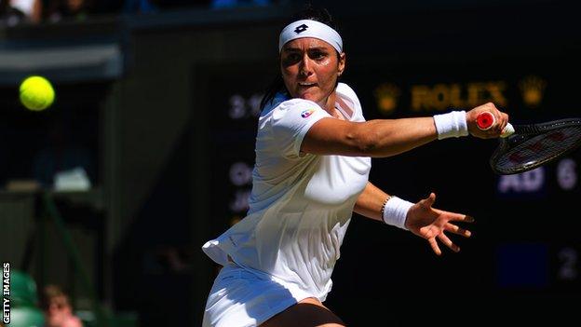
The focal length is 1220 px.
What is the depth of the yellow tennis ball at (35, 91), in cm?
671.1
